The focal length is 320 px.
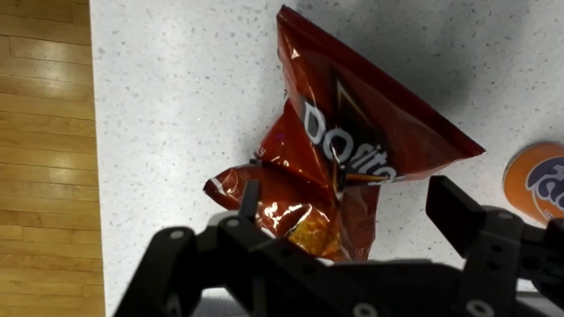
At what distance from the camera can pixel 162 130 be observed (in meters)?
0.22

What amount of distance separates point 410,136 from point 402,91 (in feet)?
0.08

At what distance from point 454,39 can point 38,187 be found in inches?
52.77

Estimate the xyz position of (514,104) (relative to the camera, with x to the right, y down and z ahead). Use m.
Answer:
(0.165, -0.040, 0.231)

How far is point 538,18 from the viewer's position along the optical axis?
214 mm

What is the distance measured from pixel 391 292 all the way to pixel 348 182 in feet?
0.26

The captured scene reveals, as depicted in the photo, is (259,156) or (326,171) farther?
(259,156)

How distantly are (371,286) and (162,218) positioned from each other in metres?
0.19

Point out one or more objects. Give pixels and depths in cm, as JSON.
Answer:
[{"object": "packet", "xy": [304, 171], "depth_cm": 18.4}]

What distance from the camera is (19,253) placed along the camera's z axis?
119.7 cm

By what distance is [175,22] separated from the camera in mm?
198

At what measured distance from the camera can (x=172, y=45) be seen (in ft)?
0.66

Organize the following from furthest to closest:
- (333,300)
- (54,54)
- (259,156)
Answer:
(54,54), (259,156), (333,300)

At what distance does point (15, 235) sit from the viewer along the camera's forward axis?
1.17 meters

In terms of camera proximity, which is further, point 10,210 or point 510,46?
point 10,210

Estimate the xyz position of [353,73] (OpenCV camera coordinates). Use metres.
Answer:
(0.034, -0.042, 0.159)

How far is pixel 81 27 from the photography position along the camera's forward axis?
38.73 inches

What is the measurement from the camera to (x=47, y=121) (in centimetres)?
105.9
